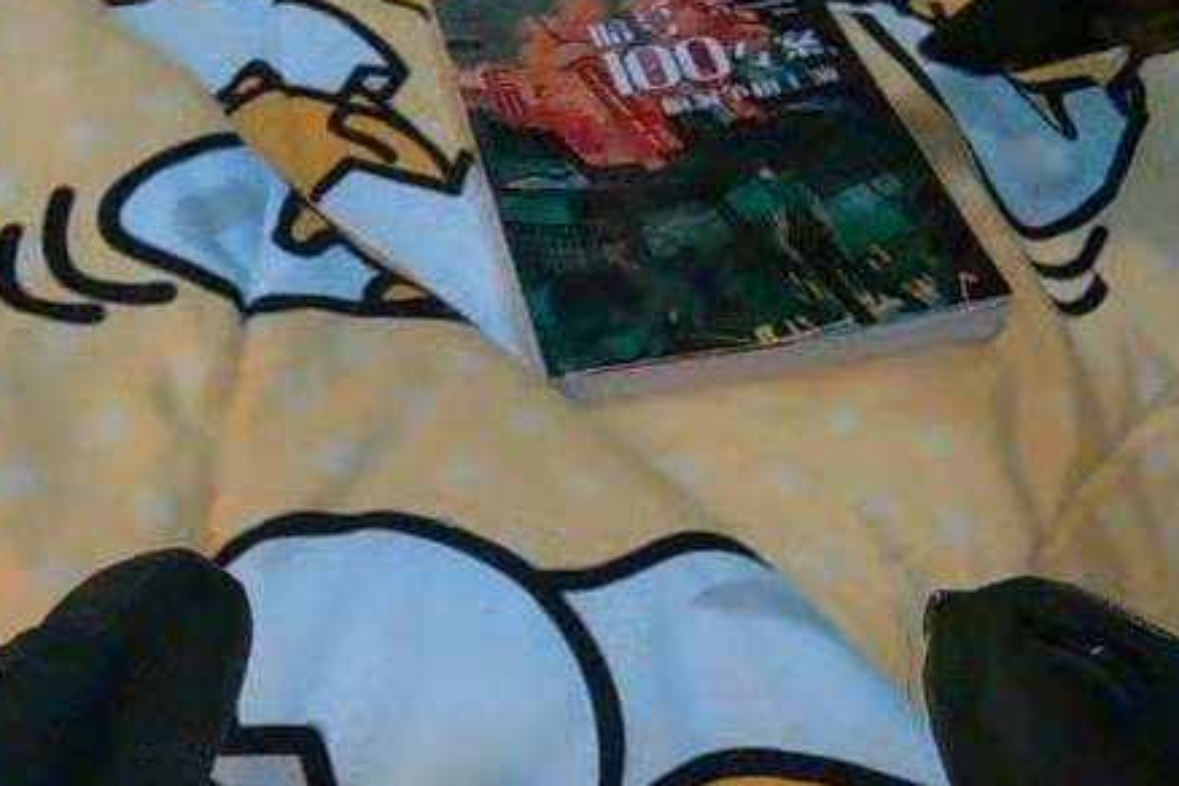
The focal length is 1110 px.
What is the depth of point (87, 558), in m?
0.230
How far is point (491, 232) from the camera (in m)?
0.346
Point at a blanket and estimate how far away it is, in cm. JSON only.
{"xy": [429, 773], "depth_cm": 22.4}
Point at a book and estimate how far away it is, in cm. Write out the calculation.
Location: (709, 152)
Edge pixels: (498, 205), (887, 105)
Size in pixels = sqrt((887 - 498)**2 + (205 - 105)**2) = 402 px
Physical size ~ 13.5 cm
Distance from the camera = focal length * physical size / size in pixels = 1110 * 13.5 / 402 = 37.3 cm
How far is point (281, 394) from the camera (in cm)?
26.6
